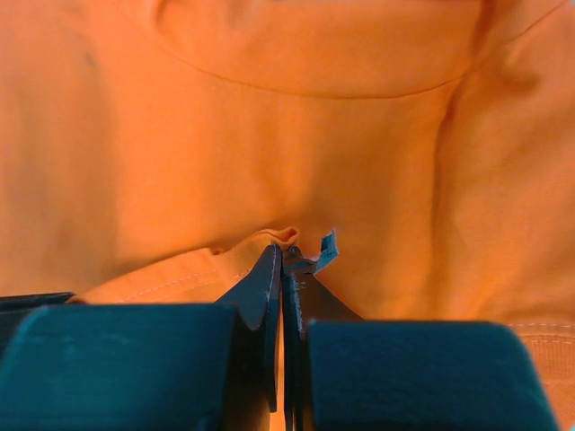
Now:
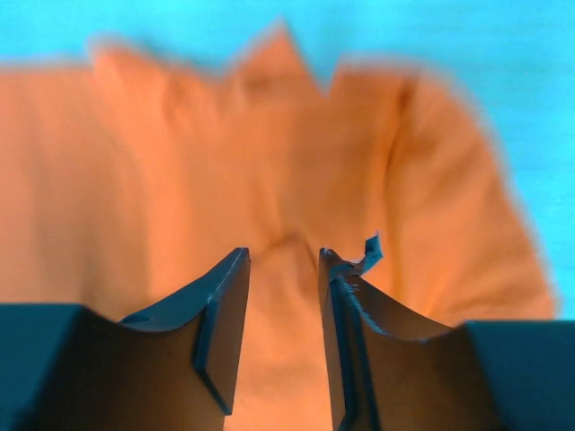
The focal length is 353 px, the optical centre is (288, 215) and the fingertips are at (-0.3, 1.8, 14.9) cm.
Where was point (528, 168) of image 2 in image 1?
out of view
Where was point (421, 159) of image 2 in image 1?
[505, 104]
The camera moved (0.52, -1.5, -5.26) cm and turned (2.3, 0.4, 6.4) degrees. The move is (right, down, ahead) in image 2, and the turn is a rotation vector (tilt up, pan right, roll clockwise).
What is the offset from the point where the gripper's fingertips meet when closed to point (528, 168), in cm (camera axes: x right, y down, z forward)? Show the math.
In image 1: out of view, so can't triangulate
Estimated depth ~ 17.2 cm
Right of the camera = (x - centre x) * depth / focal length = (528 - 288) * 17.2 / 353 = 11.7 cm
Down from the camera = (y - centre y) * depth / focal length = (168 - 215) * 17.2 / 353 = -2.3 cm
From the fingertips = (right, down, depth) - fingertips = (11.7, -2.3, 17.2) - (-0.3, 1.8, 14.9) = (12.0, -4.1, 2.3) cm
Between the fingers? no
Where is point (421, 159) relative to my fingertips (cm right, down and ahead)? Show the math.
In image 1: (505, 104)
Lens distortion: small
Without the rotation = (505, 104) rotated by (-2.3, -0.4, -6.4) degrees = (486, 97)
Parallax in x = 486 - 421 = 65 px
Pixels from centre = 486 - 288 = 198 px
Depth = (focal length * move right - pixels from centre * move ahead) / parallax = (353 * 0.52 - 198 * (-5.26)) / 65 = (183.56 - (-1041.48)) / 65 = 1225.04 / 65 = 18.8 cm
Right of the camera = (x - centre x) * depth / focal length = (421 - 288) * 18.8 / 353 = 7.1 cm
Down from the camera = (y - centre y) * depth / focal length = (159 - 215) * 18.8 / 353 = -3.0 cm
From the fingertips = (right, down, depth) - fingertips = (7.1, -3.0, 18.8) - (-0.3, 1.8, 14.9) = (7.4, -4.8, 3.9) cm
Between the fingers? no
